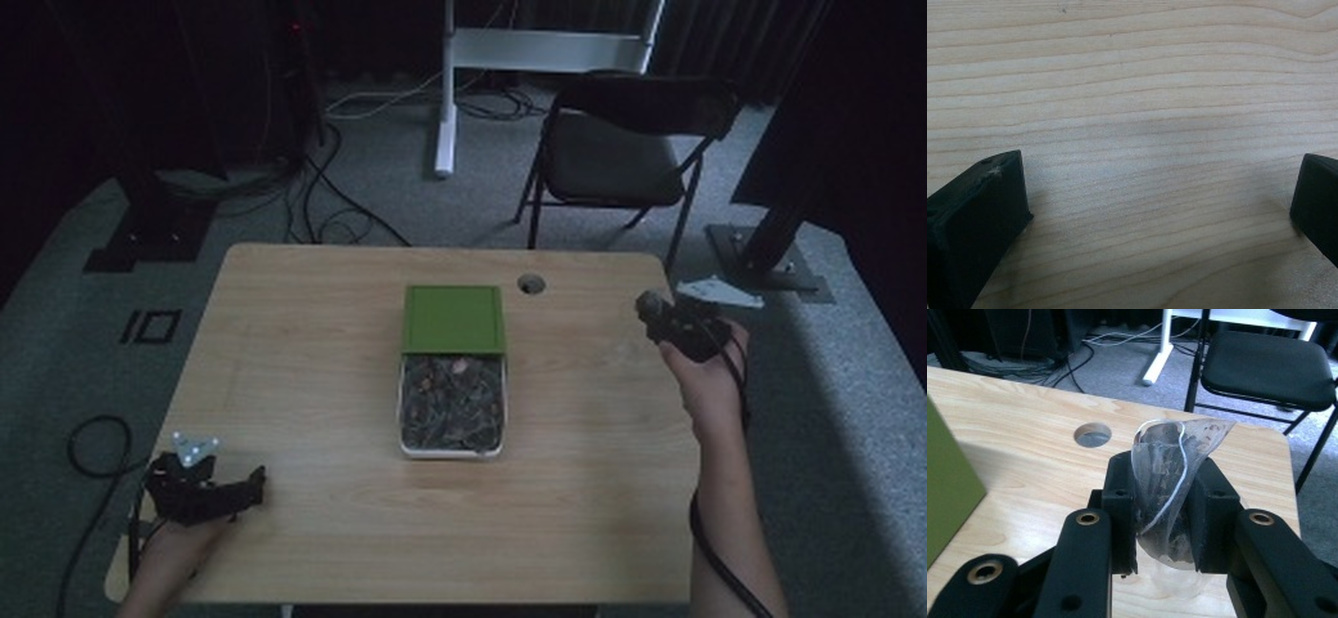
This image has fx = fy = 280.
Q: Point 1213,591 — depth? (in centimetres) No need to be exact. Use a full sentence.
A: From the lens, point 1213,591 is about 24 cm away.
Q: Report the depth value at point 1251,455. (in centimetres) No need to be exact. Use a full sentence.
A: The distance between the camera and point 1251,455 comes out to 35 cm.
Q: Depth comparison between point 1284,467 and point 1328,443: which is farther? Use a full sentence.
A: Between point 1284,467 and point 1328,443, the object deeper in the scene is point 1328,443.
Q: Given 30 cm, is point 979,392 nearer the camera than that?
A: no
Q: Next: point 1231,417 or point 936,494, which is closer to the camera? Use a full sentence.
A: Between point 1231,417 and point 936,494, the one that comes first in depth is point 936,494.
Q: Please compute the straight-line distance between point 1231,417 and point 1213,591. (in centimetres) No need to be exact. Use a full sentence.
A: The segment joining point 1231,417 and point 1213,591 has a length of 124 cm.
